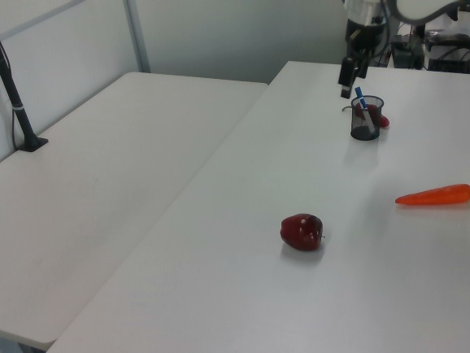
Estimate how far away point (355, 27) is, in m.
0.984
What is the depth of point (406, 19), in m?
0.849
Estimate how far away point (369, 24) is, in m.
0.975
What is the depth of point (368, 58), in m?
1.086
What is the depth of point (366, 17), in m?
0.953
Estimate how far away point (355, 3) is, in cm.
94.7
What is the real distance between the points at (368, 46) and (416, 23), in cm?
15.6
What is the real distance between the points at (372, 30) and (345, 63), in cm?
7.9
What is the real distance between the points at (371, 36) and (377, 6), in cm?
6.7
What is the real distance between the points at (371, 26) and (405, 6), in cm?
16.8
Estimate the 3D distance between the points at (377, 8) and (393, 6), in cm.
9.9
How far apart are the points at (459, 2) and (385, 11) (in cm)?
16.8
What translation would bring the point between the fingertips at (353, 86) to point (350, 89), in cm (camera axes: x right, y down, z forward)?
-1.6, 1.6, -5.0
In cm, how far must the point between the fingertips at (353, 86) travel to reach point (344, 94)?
5.6
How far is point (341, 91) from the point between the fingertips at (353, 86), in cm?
5.8
